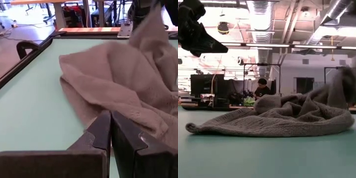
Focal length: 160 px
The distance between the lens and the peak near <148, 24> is 35.3 centimetres.
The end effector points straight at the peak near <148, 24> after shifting 10.9 centimetres to the right and 7.2 centimetres up.
